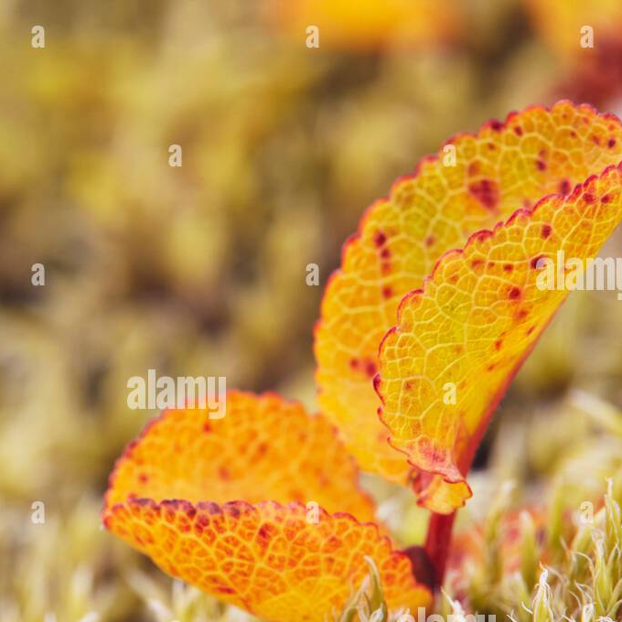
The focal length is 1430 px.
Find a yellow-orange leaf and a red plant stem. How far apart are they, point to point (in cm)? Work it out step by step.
Yellow-orange leaf: pixel (500, 281), depth ≈ 6.9 cm
Red plant stem: pixel (438, 544), depth ≈ 7.8 cm
Gap in the image plane ≈ 1.3 cm
Depth gap = 7.8 − 6.9 = 0.9 cm
Total distance = √(gap in the image plane² + depth gap²) = √(1.3² + 0.9²) = 1.6 cm
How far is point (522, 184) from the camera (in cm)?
7.5
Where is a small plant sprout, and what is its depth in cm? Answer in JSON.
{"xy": [383, 377], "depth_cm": 7.0}
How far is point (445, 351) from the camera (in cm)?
7.0
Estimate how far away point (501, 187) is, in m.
0.075
